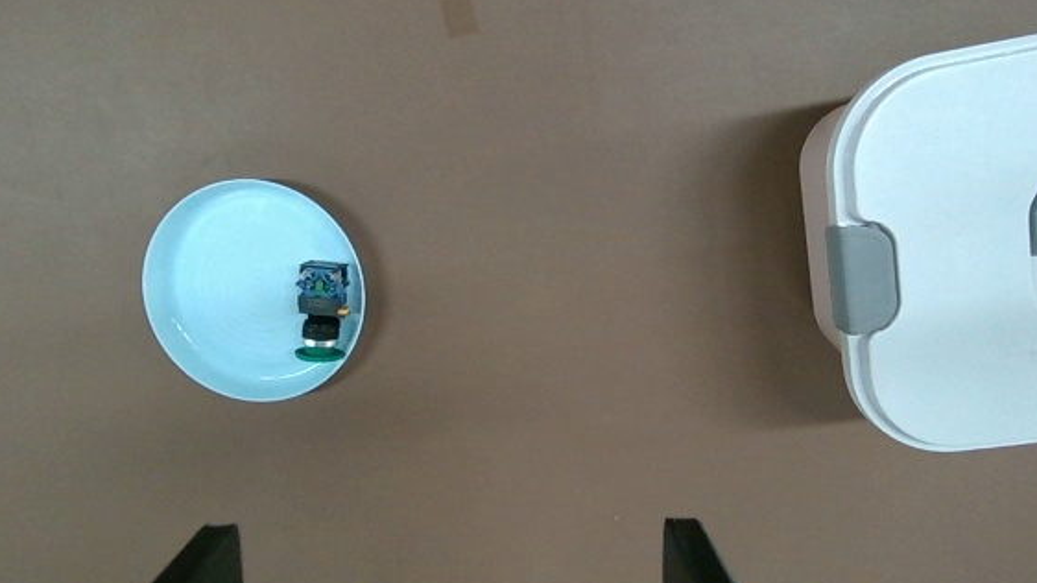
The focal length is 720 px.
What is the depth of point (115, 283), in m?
0.604
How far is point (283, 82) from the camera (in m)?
0.566
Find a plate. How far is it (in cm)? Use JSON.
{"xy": [224, 257], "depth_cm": 59.1}
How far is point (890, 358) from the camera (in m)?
0.420
